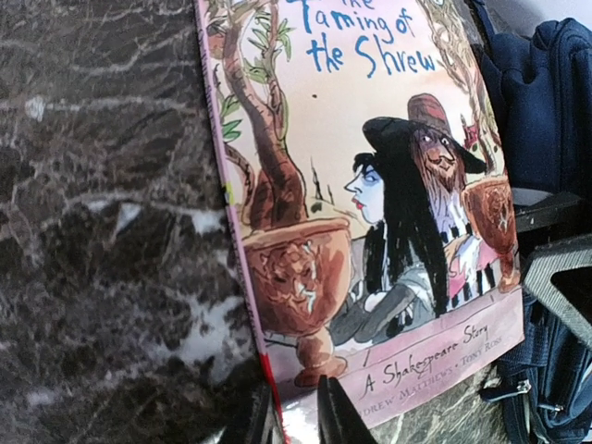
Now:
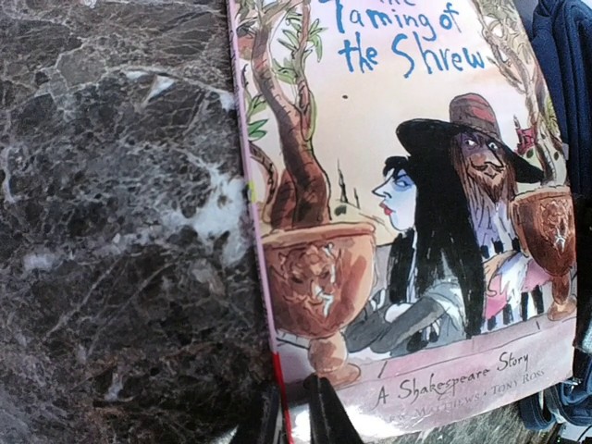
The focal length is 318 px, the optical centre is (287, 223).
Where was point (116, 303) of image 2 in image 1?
[117, 426]
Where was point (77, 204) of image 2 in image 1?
[65, 349]
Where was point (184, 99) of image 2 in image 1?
[154, 228]
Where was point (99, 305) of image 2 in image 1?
[103, 428]
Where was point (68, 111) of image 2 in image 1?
[36, 255]
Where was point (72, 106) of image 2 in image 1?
[39, 249]
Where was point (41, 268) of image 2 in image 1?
[44, 403]
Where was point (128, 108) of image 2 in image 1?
[96, 247]
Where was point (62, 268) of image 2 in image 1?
[63, 402]
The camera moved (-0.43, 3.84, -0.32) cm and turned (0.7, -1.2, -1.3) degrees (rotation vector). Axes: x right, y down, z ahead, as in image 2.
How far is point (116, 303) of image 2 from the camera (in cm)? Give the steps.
In image 1: (117, 426)
Lens distortion: too large to triangulate
Depth by eye ≈ 7.5 cm
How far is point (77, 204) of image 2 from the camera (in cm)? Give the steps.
In image 1: (65, 349)
Lens distortion: too large to triangulate
Depth by eye ≈ 7.1 cm
